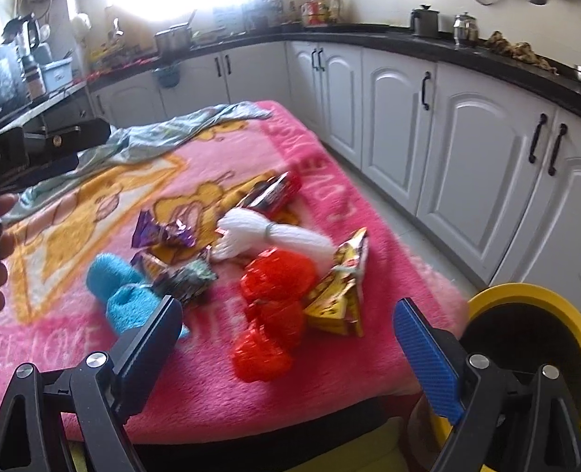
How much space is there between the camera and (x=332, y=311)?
0.717ft

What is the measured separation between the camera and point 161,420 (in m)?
0.19

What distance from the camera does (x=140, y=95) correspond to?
55.06 inches

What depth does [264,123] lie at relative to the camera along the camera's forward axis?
627 millimetres

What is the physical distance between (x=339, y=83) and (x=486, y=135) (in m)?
0.81

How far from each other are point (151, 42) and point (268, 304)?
7.200ft

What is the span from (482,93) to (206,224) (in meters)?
0.72

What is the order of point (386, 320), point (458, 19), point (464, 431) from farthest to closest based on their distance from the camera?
point (458, 19), point (386, 320), point (464, 431)

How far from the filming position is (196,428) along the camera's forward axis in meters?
0.19

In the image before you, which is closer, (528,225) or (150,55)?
(528,225)

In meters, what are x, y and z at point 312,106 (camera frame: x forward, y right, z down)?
(1.564, 0.133, -0.755)

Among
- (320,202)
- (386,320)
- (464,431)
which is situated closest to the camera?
(464,431)

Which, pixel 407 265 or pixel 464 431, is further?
pixel 407 265

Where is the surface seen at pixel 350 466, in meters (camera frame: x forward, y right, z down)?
(0.184, 0.052, 0.199)

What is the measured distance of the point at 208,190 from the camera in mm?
438

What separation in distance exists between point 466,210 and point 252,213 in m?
0.75

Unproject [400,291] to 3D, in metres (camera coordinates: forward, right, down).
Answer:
(0.266, 0.108, 0.055)

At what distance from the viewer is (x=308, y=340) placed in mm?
239

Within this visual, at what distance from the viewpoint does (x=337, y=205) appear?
37.0 centimetres

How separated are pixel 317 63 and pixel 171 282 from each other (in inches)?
55.95

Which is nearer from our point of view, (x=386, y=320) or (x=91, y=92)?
(x=386, y=320)

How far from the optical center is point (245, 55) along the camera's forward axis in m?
1.51

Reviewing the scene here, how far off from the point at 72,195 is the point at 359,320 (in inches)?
23.15
